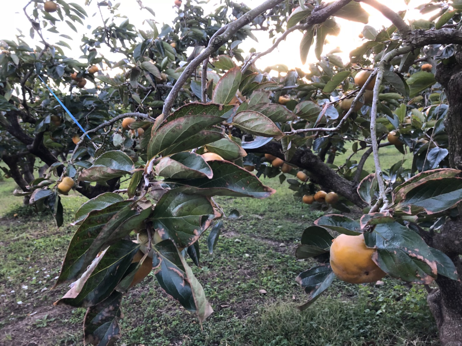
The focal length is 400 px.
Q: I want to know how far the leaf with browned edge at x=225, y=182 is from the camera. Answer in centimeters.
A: 58.0 centimetres
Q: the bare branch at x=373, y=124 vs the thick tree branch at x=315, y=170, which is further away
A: The thick tree branch
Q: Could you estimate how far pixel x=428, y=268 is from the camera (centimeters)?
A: 58.9 centimetres
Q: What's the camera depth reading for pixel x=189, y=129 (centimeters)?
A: 57.1 centimetres
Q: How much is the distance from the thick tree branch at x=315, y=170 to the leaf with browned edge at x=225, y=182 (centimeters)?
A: 121.0 centimetres
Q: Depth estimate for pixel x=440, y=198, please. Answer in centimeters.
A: 61.7 centimetres
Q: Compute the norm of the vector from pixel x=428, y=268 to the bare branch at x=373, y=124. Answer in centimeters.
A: 24.2 centimetres
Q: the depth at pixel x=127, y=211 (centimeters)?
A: 57.0 centimetres
